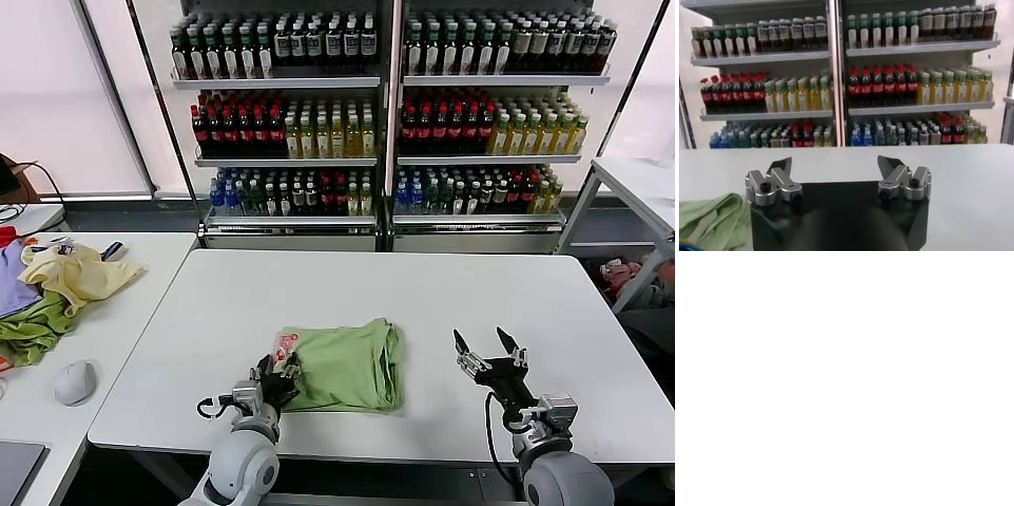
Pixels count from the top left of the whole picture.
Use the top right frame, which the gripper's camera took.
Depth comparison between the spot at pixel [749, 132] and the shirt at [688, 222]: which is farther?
The spot at pixel [749, 132]
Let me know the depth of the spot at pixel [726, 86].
5 ft
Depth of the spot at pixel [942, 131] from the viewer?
5 ft
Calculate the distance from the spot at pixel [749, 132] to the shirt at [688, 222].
4 ft
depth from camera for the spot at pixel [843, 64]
4 ft
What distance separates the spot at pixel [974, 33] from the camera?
4 ft
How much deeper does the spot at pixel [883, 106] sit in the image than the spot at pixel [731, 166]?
3 ft
